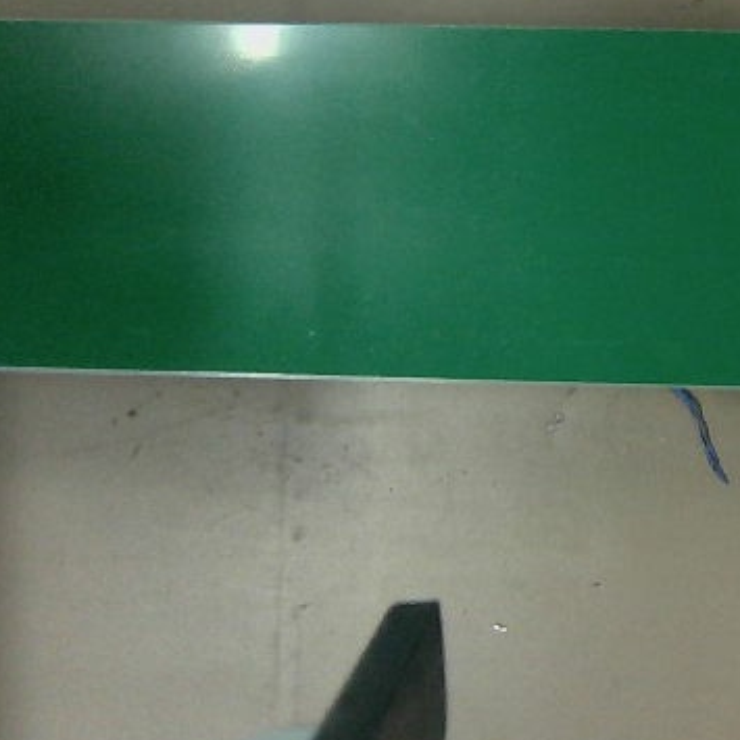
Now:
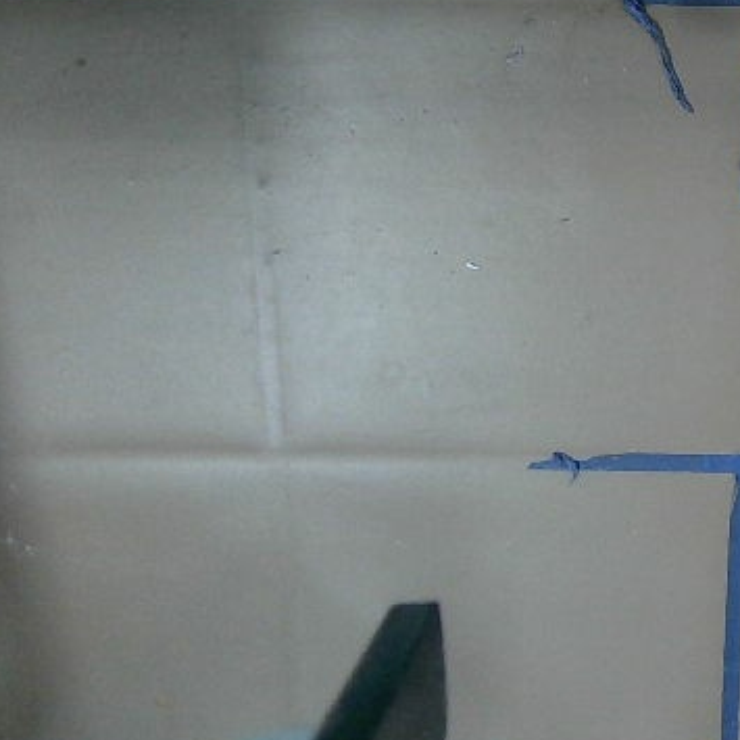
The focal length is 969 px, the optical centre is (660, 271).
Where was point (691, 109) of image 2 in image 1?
[725, 480]
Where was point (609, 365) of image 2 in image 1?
[634, 737]
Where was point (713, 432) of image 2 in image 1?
out of view
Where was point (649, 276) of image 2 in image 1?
[679, 645]
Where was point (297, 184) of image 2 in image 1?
[331, 539]
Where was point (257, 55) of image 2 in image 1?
[305, 413]
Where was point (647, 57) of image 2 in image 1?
[685, 429]
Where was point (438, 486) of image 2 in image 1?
out of view
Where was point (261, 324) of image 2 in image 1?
[280, 679]
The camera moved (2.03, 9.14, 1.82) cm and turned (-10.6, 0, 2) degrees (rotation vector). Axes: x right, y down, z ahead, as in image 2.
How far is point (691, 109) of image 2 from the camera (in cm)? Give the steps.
Match in image 1: (725, 480)
Lens distortion: small
Corrected for the turn = (725, 480) rotated by (10.6, 0, -2) degrees = (728, 295)
Parallax in y = 295 − 109 = 186 px
Pixels from centre = 295 − 271 = 24 px
Depth = (focal length × move down − pixels from centre × move ahead) ÷ parallax = (969 × 9.14 − 24 × 1.82) ÷ 186 = (8856.66 − 43.68) ÷ 186 = 8812.98 ÷ 186 = 47.4 cm
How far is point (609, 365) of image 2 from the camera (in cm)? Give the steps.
Match in image 1: (634, 737)
Lens distortion: small
Corrected for the turn = (634, 737) rotated by (10.6, 0, -2) degrees = (648, 533)
Parallax in y = 533 − 365 = 168 px
Pixels from centre = 533 − 271 = 262 px
Depth = (focal length × move down − pixels from centre × move ahead) ÷ parallax = (969 × 9.14 − 262 × 1.82) ÷ 168 = (8856.66 − 476.84) ÷ 168 = 8379.82 ÷ 168 = 49.9 cm
